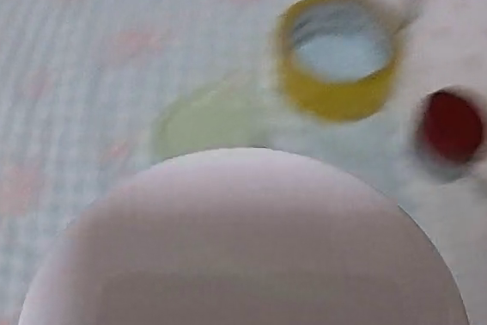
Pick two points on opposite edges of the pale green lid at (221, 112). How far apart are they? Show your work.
Physical size ≈ 9.4 cm
Edge pixels: (156, 121), (281, 105)
Size in pixels = √((281 − 156)² + (121 − 105)²) = 126 px
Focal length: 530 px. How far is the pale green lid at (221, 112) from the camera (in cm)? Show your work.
Depth = focal length × physical size / size in pixels = 530 × 9.4 / 126 = 39.5 cm
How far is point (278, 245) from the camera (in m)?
0.09
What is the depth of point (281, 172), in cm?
9.1
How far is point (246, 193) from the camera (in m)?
0.09
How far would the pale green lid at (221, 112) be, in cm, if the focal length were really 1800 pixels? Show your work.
Depth = focal length × physical size / size in pixels = 1800 × 9.4 / 126 = 134.3 cm
